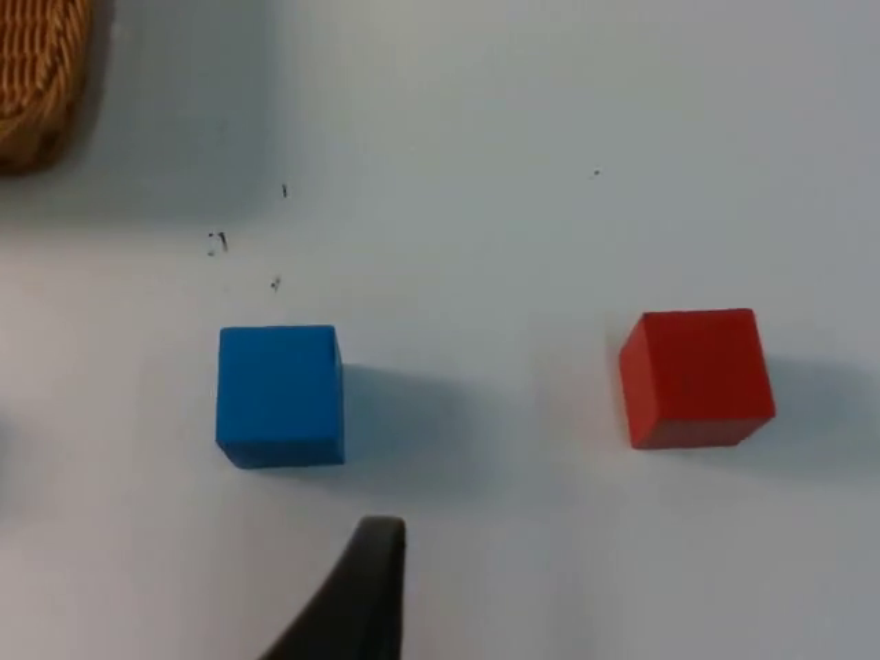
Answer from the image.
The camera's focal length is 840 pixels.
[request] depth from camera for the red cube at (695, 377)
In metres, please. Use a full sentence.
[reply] The estimated depth of the red cube at (695, 377) from the camera is 0.348 m.
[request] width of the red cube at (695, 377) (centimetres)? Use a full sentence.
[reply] The true width of the red cube at (695, 377) is 6.7 cm.
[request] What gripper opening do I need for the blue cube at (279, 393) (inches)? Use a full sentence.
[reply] The width of the blue cube at (279, 393) is 2.0 in.
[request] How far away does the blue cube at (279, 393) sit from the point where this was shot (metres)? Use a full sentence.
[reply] In camera coordinates, the blue cube at (279, 393) has a depth of 0.345 m.
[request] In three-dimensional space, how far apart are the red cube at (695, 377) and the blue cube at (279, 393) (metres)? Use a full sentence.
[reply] The direct distance between the red cube at (695, 377) and the blue cube at (279, 393) works out to 0.172 m.
